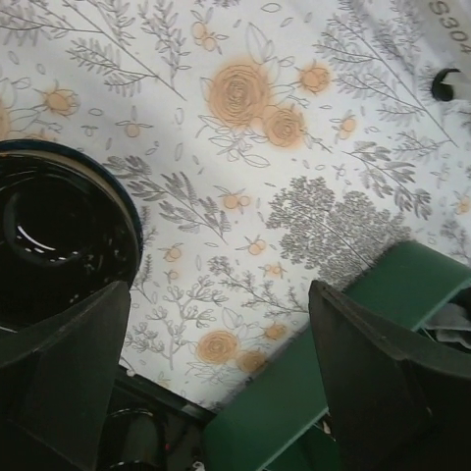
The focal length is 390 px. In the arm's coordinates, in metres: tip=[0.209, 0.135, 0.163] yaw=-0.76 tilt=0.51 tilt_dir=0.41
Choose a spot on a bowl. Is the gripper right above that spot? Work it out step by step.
Bowl: at (28, 228)
Going straight down, the gripper lands at: (177, 186)
Error right in the image ≈ -0.101 m
Error up in the image ≈ -0.016 m
Image right, in the arm's axes = (cos(yaw), sin(yaw)) = (cos(-0.76), sin(-0.76)) = (0.725, -0.689)
Image up, in the arm's axes = (-sin(yaw), cos(yaw)) = (0.689, 0.725)
Move = error right · image right + error up · image up = -0.101 · (0.725, -0.689) + (-0.016) · (0.689, 0.725) = (-0.084, 0.058) m
Target = tip + move = (0.209, 0.135) + (-0.084, 0.058) = (0.125, 0.193) m
Distance to move = √((-0.084)² + 0.058²) = 0.102 m
Lined up (within 0.02 m)? 0.102 ≥ 0.02, so no
